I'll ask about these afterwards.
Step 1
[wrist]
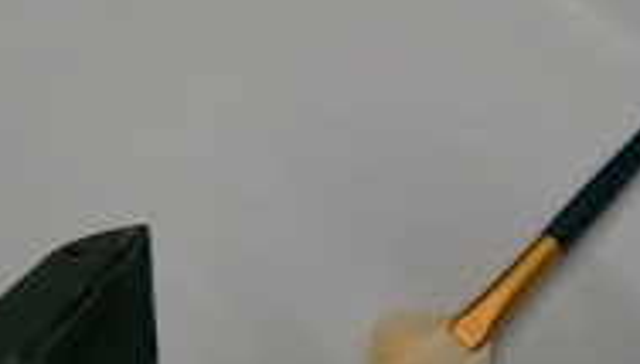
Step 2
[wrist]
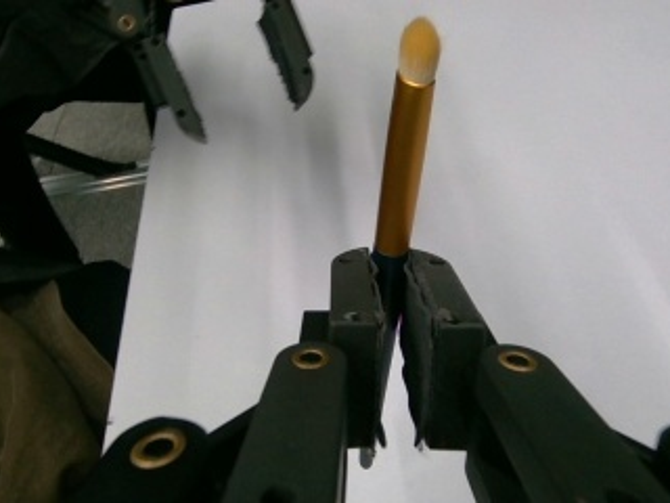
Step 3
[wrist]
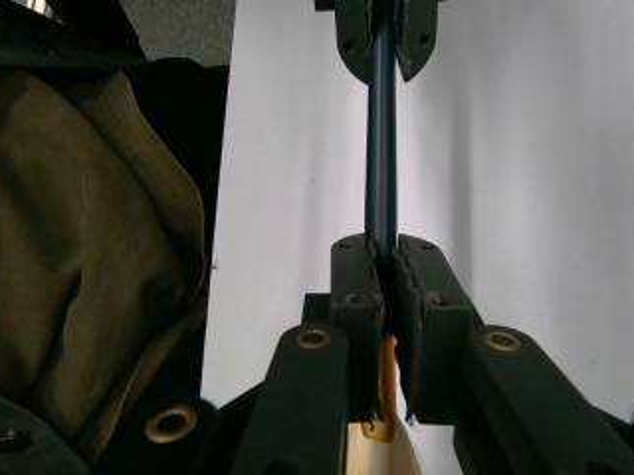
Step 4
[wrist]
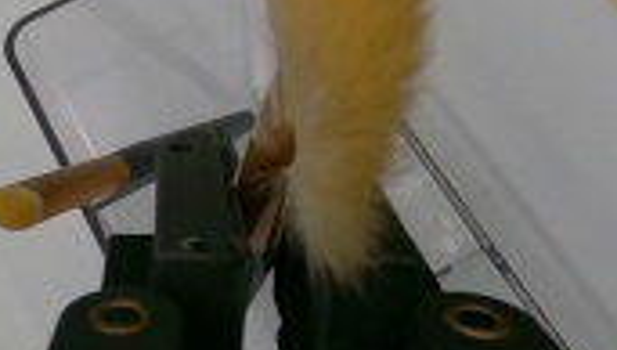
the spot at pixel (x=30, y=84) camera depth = 151 millimeters
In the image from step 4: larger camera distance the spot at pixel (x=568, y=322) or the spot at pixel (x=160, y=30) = the spot at pixel (x=568, y=322)
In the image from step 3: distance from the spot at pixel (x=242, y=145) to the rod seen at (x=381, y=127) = 116 millimeters
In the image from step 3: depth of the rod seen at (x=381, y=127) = 98 millimeters
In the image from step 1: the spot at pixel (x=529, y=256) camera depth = 169 millimeters
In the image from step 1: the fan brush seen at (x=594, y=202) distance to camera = 181 millimeters
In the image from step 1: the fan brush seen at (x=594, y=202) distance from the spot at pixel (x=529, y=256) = 26 millimeters
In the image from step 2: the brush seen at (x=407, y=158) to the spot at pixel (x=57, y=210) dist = 1349 millimeters
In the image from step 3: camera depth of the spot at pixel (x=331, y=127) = 195 millimeters
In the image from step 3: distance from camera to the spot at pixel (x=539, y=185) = 172 millimeters
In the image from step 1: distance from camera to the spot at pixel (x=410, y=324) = 163 millimeters
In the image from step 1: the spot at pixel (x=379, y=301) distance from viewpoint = 171 millimeters
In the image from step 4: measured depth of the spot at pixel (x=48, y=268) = 237 millimeters
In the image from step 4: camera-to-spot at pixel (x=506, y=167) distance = 265 millimeters
